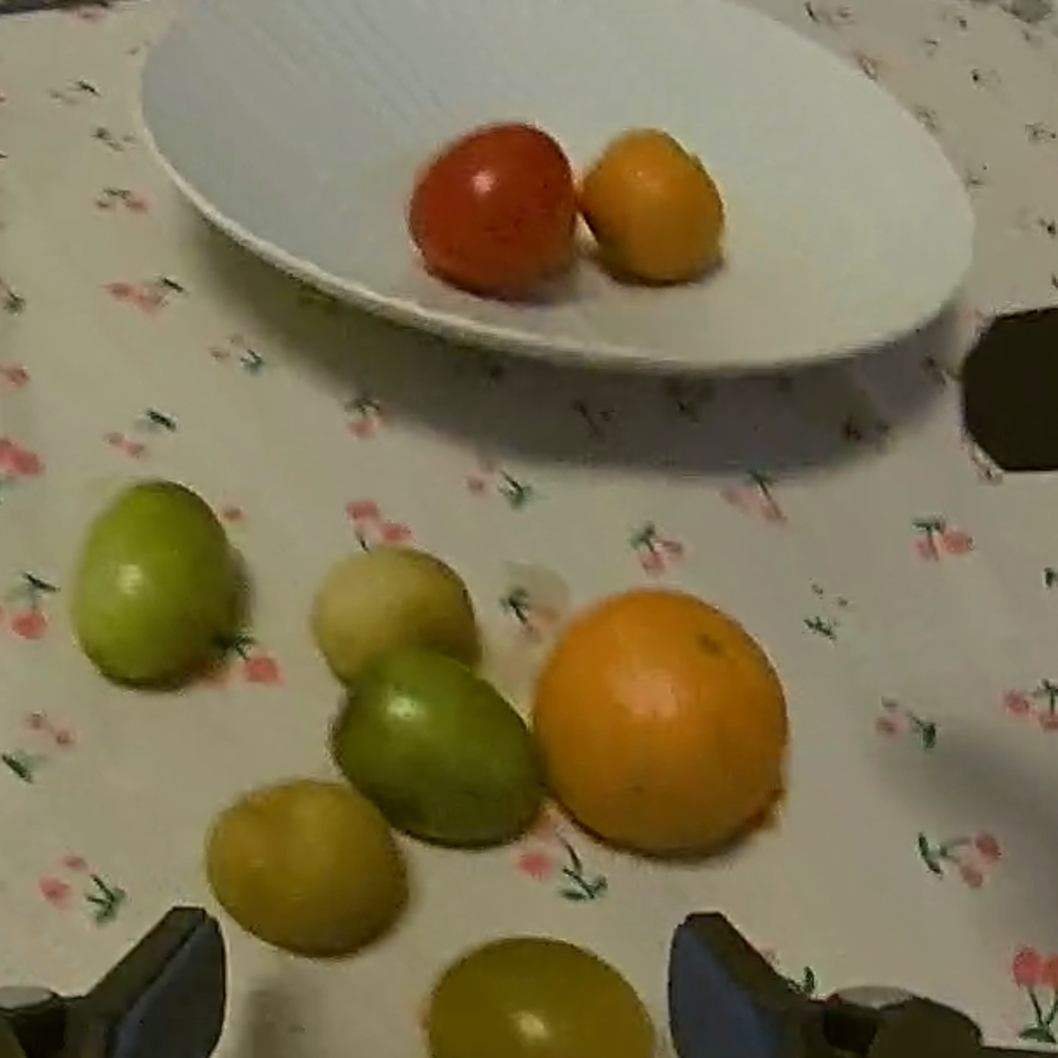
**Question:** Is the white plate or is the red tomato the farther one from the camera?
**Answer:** the white plate

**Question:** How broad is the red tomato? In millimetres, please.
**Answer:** around 37 millimetres

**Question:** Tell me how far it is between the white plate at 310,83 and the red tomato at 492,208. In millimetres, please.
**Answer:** around 100 millimetres

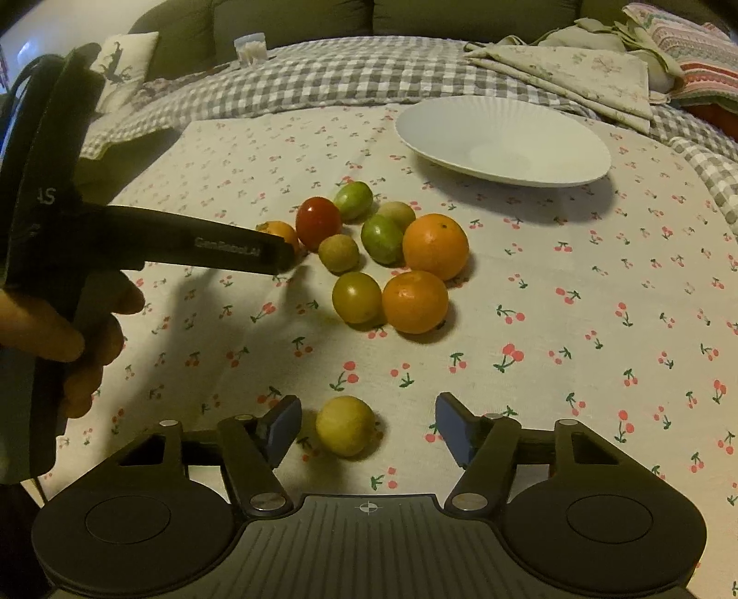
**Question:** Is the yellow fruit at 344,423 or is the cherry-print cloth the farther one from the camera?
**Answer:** the cherry-print cloth

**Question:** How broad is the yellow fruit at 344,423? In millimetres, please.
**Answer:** around 26 millimetres

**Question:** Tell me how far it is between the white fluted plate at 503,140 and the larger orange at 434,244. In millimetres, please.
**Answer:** around 222 millimetres

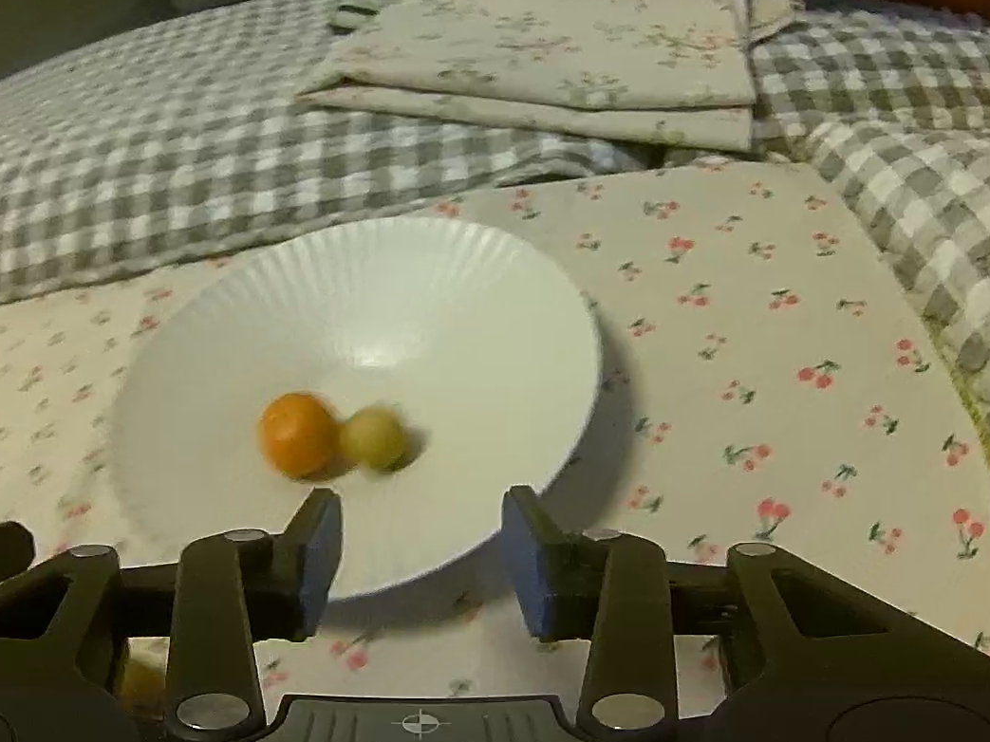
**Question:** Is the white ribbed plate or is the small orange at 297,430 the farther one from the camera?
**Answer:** the white ribbed plate

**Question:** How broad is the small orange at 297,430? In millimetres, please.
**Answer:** around 33 millimetres

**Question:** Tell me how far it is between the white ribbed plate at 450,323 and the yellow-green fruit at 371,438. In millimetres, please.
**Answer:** around 74 millimetres

